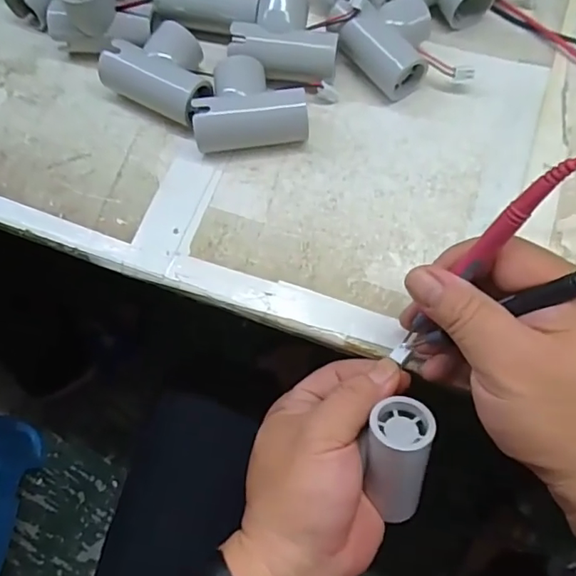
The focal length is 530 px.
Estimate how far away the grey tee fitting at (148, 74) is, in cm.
36.7
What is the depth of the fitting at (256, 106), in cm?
35.9
